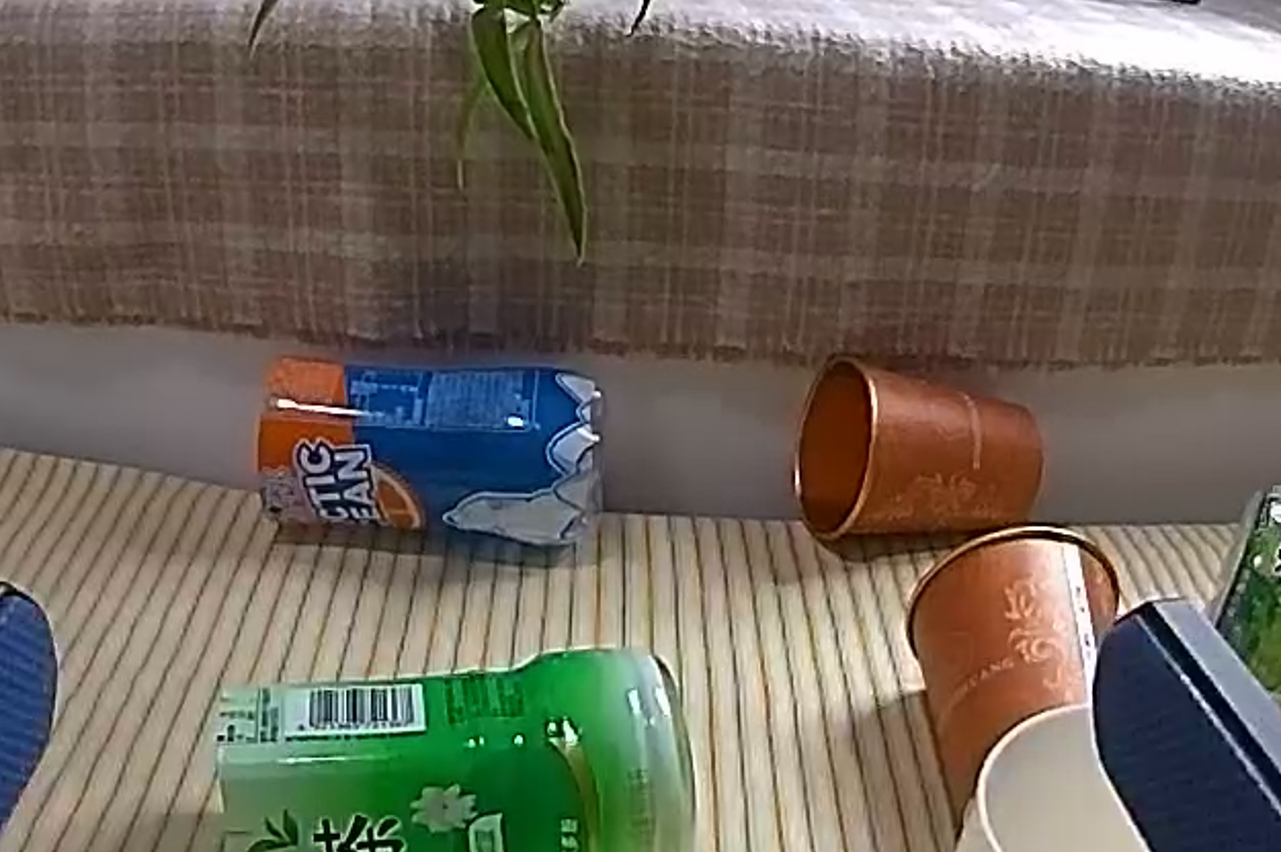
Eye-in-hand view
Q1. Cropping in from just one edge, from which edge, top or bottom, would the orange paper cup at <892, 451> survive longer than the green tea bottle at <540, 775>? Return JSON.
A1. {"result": "bottom"}

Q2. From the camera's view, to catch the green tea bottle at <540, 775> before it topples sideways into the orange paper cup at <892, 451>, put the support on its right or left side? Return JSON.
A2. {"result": "right"}

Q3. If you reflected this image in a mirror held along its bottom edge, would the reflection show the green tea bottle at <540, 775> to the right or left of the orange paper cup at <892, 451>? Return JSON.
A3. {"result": "left"}

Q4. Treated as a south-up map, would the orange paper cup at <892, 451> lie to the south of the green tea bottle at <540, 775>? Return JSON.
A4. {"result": "yes"}

